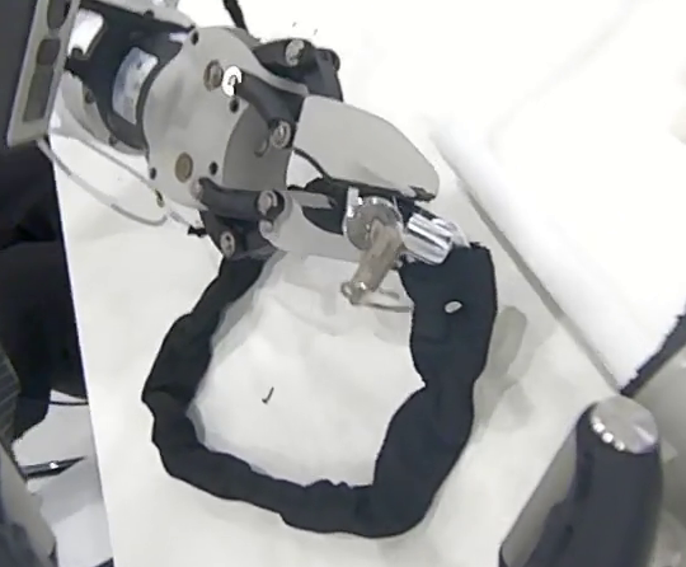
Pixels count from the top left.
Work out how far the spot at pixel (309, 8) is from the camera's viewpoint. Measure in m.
Its depth is about 0.402m.
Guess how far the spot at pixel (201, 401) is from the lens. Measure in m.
Somewhere near 0.348m.
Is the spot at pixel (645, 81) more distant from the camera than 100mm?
yes
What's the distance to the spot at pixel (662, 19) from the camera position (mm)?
Looks like 237mm.
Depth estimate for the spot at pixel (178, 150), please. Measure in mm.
About 248mm.
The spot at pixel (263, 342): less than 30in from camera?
yes
